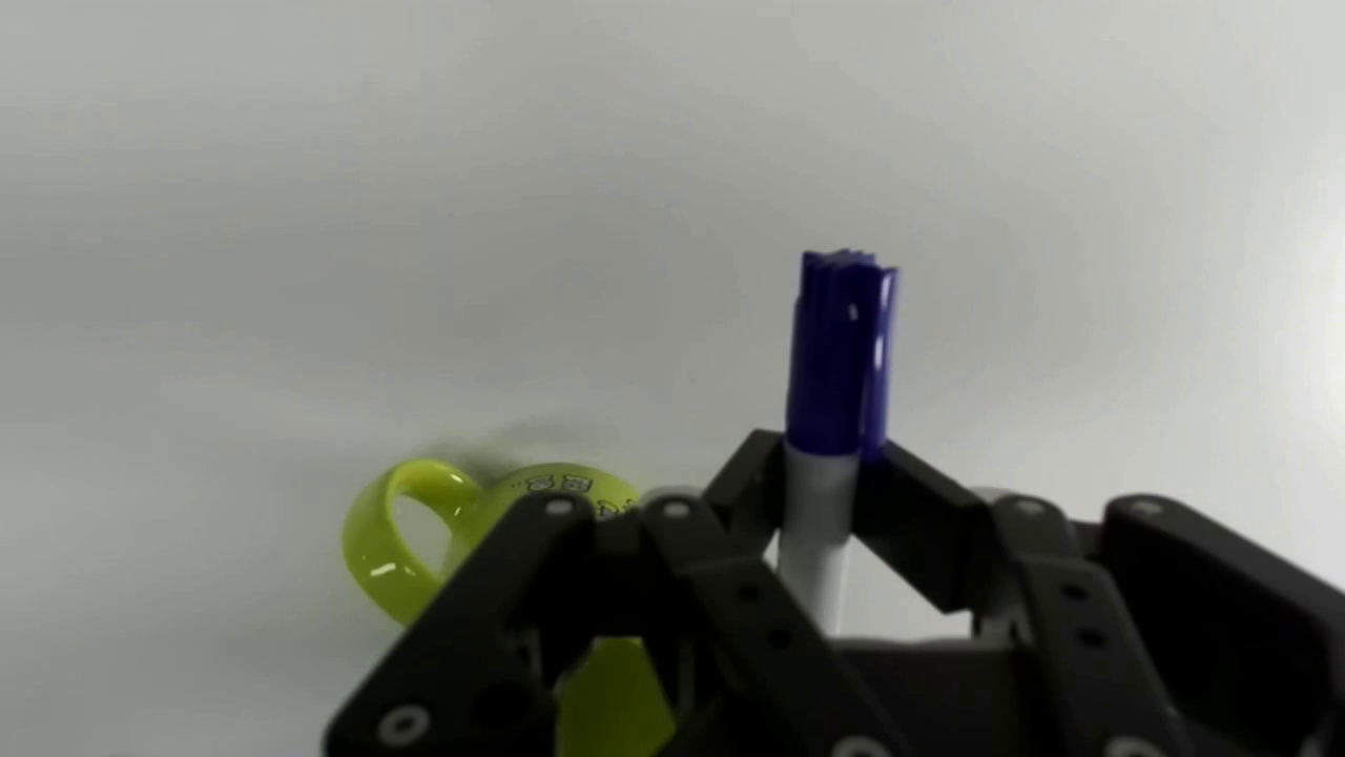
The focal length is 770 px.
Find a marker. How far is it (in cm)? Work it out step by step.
Location: (837, 308)
Edge pixels: (785, 437), (868, 444)
Apparent size = √((868 − 785)² + (444 − 437)²) = 83 px
Actual size ≈ 1.6 cm
Distance from the camera = focal length × actual size ÷ apparent size = 770 × 1.6 ÷ 83 = 14.8 cm
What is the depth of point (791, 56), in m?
0.249
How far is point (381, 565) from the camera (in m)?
0.207
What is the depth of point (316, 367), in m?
0.264
